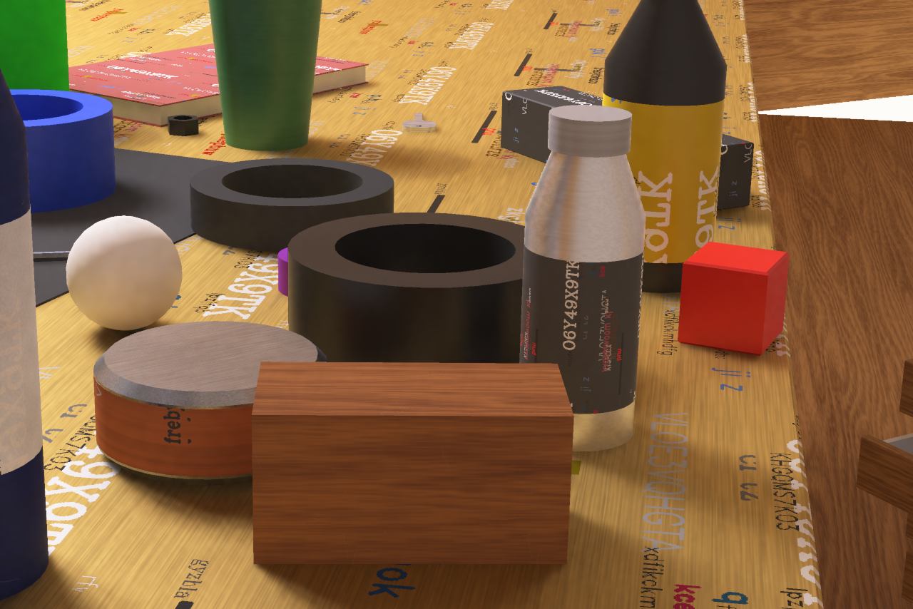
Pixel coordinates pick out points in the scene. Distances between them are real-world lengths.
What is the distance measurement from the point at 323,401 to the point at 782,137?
14.928 ft

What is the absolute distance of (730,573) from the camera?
54.4 centimetres

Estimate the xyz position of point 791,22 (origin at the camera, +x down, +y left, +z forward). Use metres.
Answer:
(-0.868, -1.030, 5.279)

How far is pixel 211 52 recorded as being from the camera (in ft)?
4.482

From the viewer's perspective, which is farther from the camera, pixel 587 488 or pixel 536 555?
pixel 587 488

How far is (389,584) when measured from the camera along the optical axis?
0.531 m

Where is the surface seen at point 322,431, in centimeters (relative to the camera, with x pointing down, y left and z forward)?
(3.9, 4.1, 52.9)

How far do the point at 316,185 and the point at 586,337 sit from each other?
36.8 centimetres

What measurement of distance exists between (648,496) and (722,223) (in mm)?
384

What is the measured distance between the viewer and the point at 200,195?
0.893 meters

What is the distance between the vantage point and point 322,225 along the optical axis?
29.48 inches

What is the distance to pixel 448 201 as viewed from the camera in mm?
989

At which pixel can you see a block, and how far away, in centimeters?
(411,463), 53.4 centimeters

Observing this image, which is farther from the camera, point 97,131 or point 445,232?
point 97,131

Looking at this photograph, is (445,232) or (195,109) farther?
(195,109)

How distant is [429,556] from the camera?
1.785ft

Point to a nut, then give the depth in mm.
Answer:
[182,125], 1136 mm

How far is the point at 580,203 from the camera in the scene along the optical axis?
61.1 centimetres

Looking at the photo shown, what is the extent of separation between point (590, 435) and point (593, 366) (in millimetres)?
27
